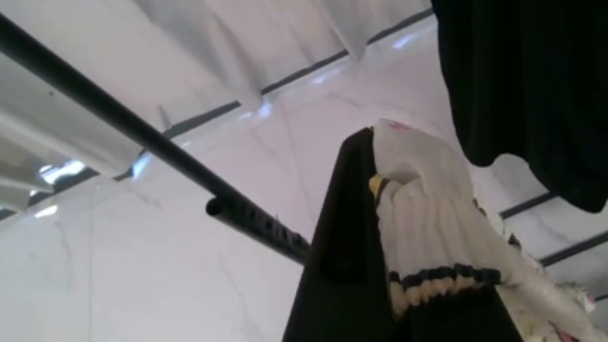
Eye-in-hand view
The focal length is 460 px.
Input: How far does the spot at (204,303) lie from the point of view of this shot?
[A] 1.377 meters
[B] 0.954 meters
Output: A
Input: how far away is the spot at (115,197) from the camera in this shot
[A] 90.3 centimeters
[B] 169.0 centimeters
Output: B
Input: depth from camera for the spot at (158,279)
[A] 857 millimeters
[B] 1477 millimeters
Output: B
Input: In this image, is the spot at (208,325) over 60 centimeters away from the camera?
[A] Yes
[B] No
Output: A
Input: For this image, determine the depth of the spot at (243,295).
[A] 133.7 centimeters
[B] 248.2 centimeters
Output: A
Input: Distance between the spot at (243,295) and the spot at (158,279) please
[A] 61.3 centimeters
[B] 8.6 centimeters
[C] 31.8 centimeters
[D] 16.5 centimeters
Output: C
